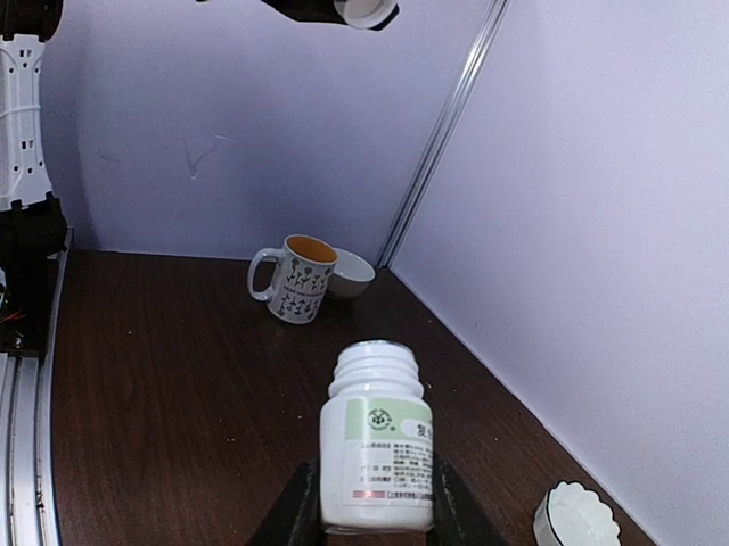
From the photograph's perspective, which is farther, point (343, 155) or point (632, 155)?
point (343, 155)

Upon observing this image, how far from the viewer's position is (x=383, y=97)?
0.75 meters

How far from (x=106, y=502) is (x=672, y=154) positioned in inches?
34.45

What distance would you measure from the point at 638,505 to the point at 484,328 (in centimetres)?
47.1

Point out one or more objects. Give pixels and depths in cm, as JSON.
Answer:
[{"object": "small white pill bottle", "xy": [376, 437], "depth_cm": 7.8}]

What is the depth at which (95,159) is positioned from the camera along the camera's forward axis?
0.51 meters

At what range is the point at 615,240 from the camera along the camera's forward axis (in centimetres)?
56.9

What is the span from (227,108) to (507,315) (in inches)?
25.50

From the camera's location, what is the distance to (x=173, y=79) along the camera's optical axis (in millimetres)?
519

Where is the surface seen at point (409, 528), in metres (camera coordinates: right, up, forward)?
(0.008, -0.055, 0.069)

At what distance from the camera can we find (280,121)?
0.66 metres

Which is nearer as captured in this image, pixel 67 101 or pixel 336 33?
pixel 67 101

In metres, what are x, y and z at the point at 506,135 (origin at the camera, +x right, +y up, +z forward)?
(0.288, 0.285, 0.752)

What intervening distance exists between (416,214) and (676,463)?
77.8 cm

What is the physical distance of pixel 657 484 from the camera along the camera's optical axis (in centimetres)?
44.9

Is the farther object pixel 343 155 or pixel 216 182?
pixel 343 155

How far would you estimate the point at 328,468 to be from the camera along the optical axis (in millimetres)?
78

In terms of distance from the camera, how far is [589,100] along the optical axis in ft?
1.98
